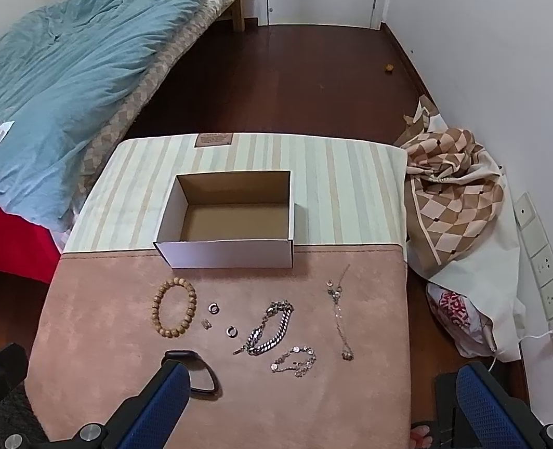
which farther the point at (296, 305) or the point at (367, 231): The point at (367, 231).
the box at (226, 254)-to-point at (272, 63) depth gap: 52.2 inches.
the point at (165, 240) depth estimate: 16.8 inches.
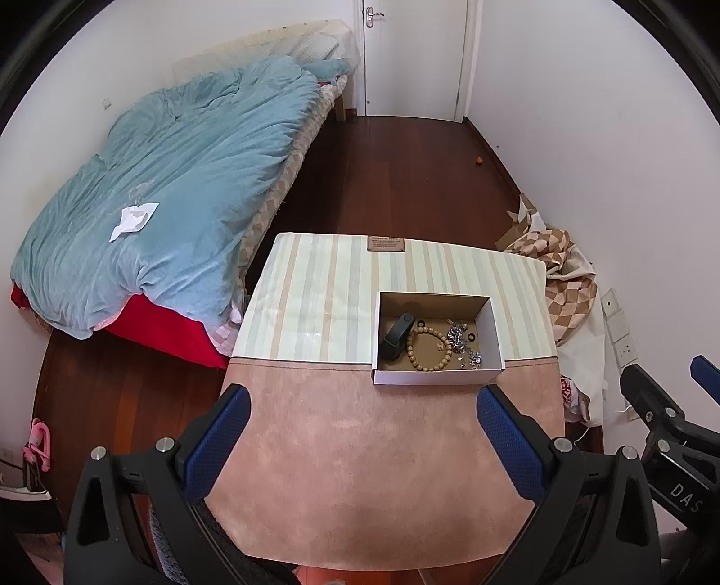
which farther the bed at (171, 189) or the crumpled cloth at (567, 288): The crumpled cloth.
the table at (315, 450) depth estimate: 13.7 inches.
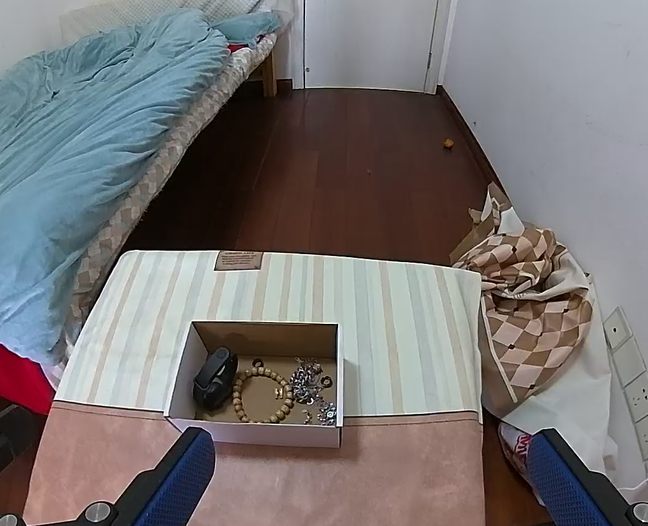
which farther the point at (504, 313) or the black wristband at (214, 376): The point at (504, 313).
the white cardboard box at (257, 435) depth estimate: 13.9 inches.
